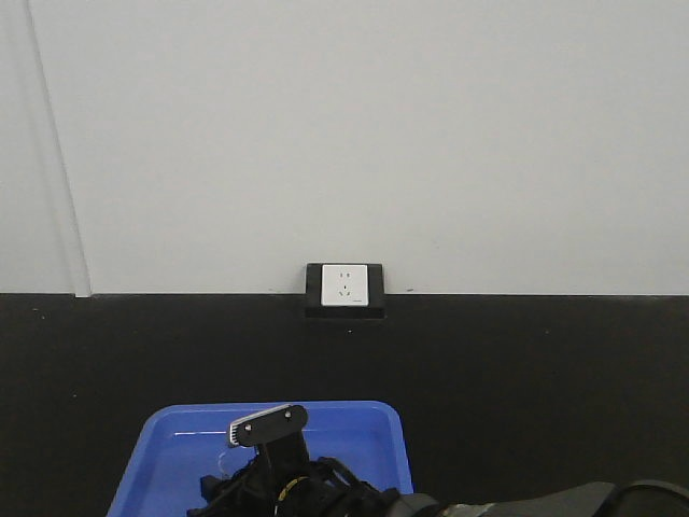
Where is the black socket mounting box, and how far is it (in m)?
(333, 291), 0.972 m
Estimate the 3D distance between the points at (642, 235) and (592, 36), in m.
0.382
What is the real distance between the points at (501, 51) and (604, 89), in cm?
19.2
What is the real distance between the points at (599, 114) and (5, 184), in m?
1.054
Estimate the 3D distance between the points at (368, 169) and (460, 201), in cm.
18.0
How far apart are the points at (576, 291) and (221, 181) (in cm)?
72.4
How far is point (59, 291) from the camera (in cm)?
104.6
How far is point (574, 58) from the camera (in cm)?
87.4
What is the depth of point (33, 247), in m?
1.009
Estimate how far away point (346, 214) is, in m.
0.987
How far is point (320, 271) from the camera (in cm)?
100.0
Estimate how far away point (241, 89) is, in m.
0.889
